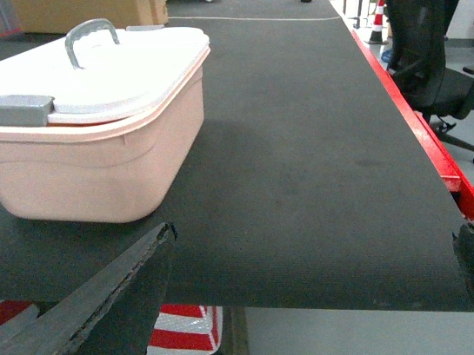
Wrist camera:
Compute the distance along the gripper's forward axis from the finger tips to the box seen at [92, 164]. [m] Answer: 0.212
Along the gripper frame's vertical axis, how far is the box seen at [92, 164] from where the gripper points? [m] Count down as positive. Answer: 0.112
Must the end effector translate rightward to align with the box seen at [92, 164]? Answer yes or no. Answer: No.
